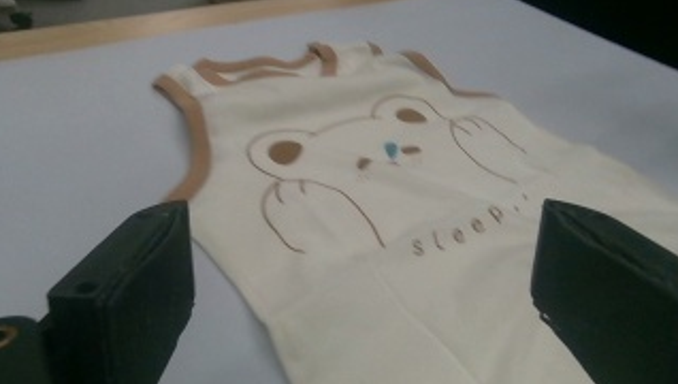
Q: Looking at this photo, would you say the bodysuit at (363, 169) is nearer to the camera than the surface at (237, 50)? Reply YES or NO.
A: YES.
Q: Looking at this photo, would you say the surface at (312, 274) is nearer to the camera than the surface at (589, 77)? Reply YES or NO.
A: YES.
Q: Looking at this photo, would you say the surface at (502, 22) is nearer to the camera than the surface at (84, 276)? Reply YES or NO.
A: NO.
Q: Looking at this photo, would you say the surface at (553, 312) is nearer to the camera than the surface at (97, 13)? Reply YES or NO.
A: YES.
Q: Estimate the distance that separates the bodysuit at (363, 169) and the surface at (97, 13). Measure in cm. No need to be exact. Digits only.
A: 180
Q: Report the point-to-point distance between the surface at (589, 77) and the surface at (312, 274). Measure in cm. No need to be exact. Digits only.
A: 38
